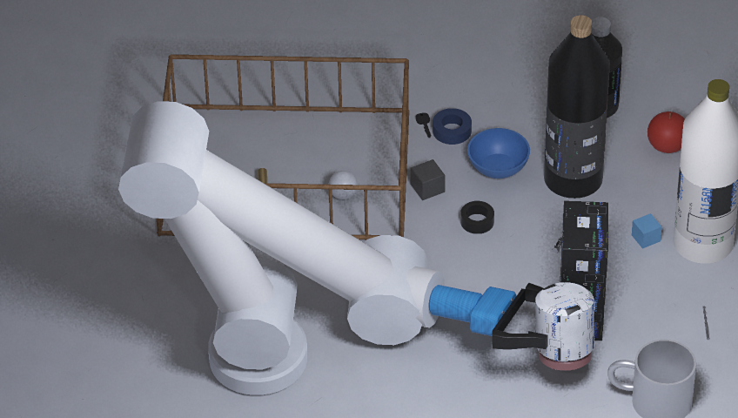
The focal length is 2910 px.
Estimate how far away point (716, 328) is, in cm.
413.0
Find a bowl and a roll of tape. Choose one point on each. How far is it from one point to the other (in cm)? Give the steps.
Bowl: at (499, 152), depth ≈ 437.6 cm
Roll of tape: at (452, 133), depth ≈ 438.6 cm
Difference across the image ≈ 7.6 cm
Depth difference = 438.6 - 437.6 = 1.0 cm
Straight-line distance = √(difference across the image² + depth difference²) = √(7.6² + 1.0²) = 7.7 cm
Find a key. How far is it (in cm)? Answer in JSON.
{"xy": [424, 121], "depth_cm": 442.7}
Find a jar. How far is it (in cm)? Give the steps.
Pixel: (566, 325)
Edge pixels: (564, 282), (564, 370)
Size in the image = 370 - 282 = 88 px
Actual size ≈ 12.0 cm
Depth = focal length × actual size / size in the image = 2910 × 12.0 / 88 = 396.8 cm
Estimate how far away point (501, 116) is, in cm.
443.8
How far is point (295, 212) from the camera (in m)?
3.93
